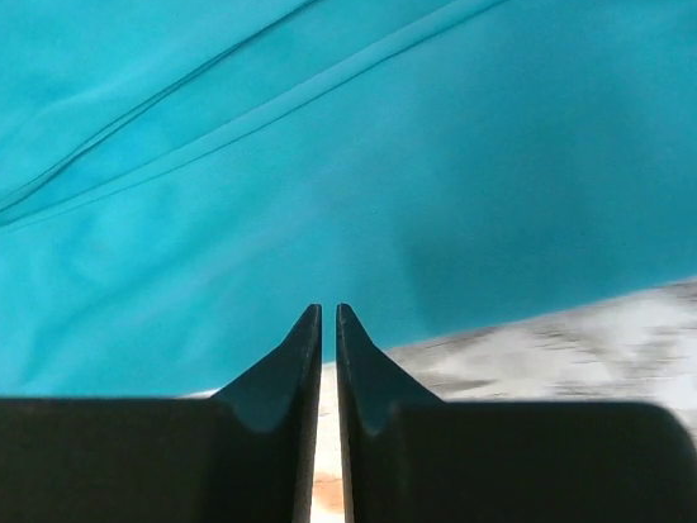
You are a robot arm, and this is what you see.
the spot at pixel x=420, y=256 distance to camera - 18.4 cm
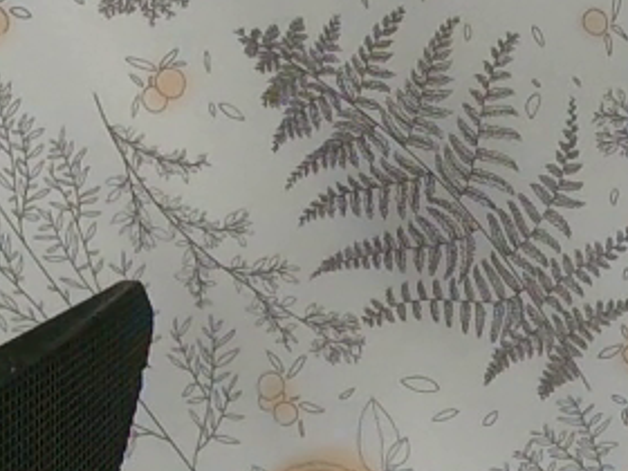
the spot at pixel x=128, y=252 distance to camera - 30.0 cm
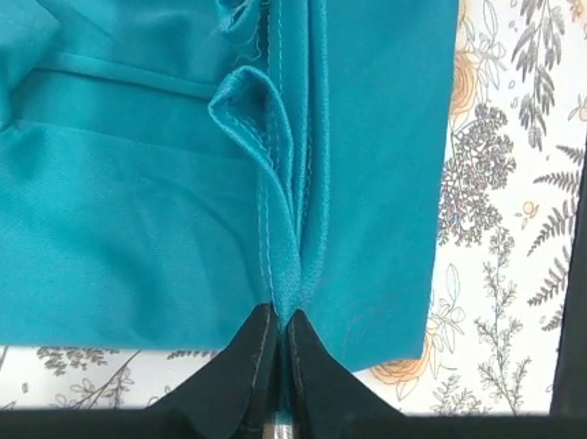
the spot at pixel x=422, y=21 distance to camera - 26.2 cm
